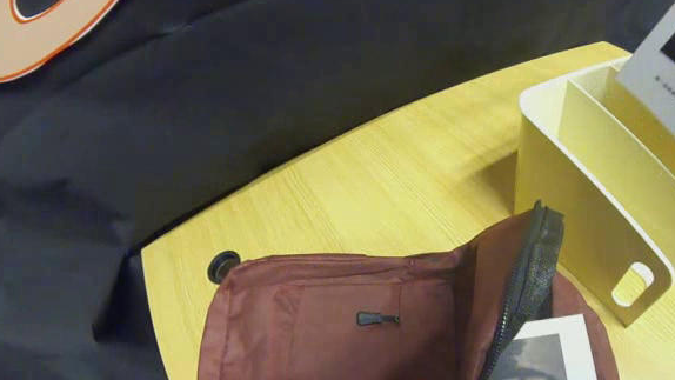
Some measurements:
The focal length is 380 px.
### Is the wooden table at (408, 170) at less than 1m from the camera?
yes

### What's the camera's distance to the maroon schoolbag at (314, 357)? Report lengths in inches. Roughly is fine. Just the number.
12

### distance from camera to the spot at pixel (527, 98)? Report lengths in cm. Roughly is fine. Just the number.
34

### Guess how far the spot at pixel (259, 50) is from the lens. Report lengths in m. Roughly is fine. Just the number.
0.44

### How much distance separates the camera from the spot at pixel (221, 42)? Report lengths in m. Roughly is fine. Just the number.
0.41

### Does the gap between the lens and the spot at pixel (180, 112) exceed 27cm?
yes

